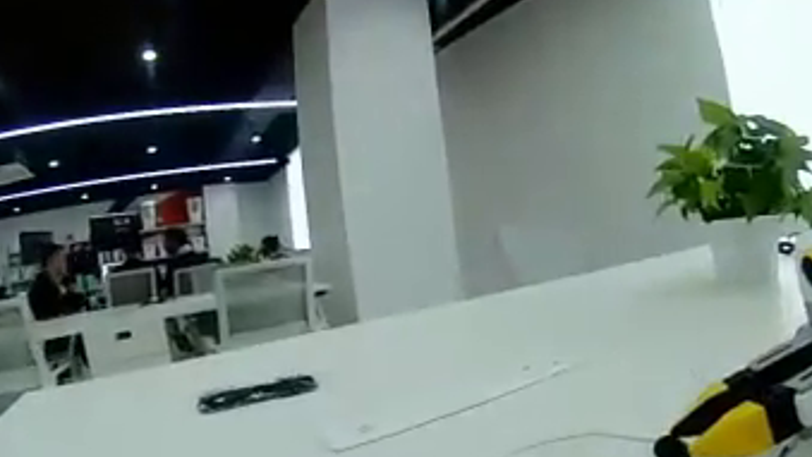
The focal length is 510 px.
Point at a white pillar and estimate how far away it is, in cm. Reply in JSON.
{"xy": [367, 92], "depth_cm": 268.7}
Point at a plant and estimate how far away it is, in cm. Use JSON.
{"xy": [734, 173], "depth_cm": 81.6}
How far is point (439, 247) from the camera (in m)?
2.900
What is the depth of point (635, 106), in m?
2.575
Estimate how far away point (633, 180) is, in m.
2.657
